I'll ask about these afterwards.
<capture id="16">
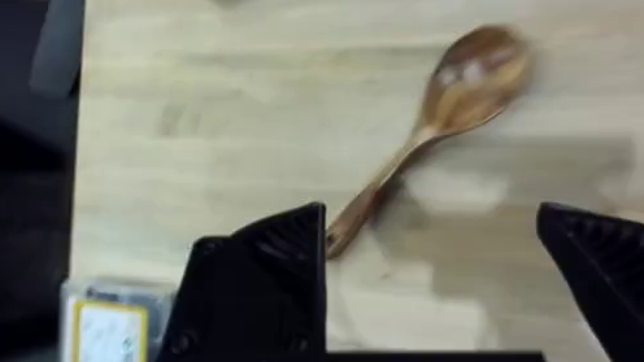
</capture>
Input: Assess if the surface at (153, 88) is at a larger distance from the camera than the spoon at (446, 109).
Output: Yes.
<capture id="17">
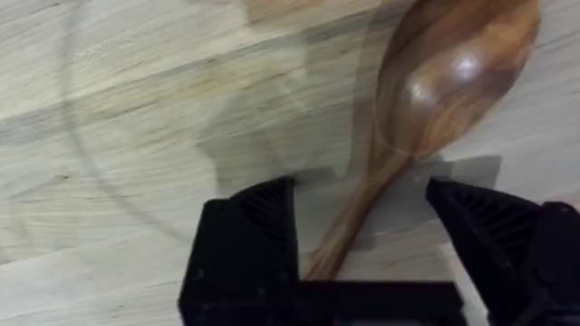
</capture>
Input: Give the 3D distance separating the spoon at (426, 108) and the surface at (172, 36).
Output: 142 mm.
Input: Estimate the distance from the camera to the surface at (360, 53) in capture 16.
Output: 448 mm.
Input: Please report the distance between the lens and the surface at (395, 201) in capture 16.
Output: 428 mm.
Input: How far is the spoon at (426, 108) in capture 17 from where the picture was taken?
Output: 163 mm.
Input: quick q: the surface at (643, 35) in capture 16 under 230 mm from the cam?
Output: No.
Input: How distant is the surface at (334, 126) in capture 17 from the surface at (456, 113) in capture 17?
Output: 66 mm.
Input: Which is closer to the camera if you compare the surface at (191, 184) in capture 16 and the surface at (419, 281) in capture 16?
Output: The surface at (419, 281) in capture 16.
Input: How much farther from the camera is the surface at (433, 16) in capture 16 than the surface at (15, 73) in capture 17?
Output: 232 mm.
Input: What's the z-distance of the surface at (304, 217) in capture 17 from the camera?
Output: 223 mm.
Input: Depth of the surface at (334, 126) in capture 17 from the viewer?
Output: 201 mm.
